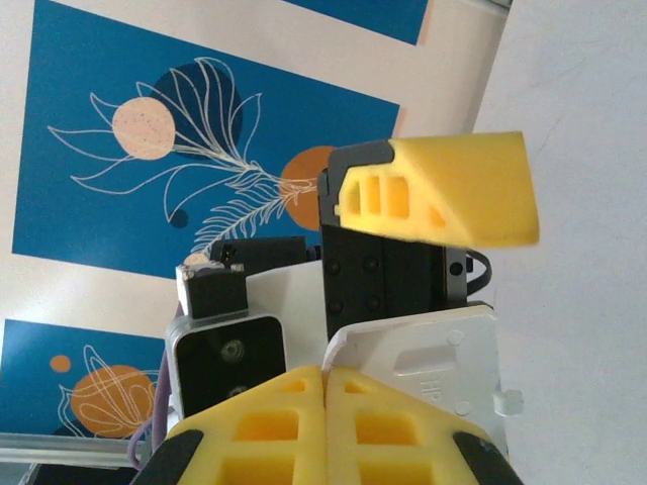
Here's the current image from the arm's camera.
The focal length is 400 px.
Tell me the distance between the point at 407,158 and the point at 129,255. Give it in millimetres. Roughly 724mm.
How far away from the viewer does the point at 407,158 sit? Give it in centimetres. Looks like 9cm.
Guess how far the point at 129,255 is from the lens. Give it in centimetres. I'd estimate 72cm.
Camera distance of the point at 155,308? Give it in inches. Around 30in.
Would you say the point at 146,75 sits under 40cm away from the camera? nope
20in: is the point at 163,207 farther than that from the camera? yep
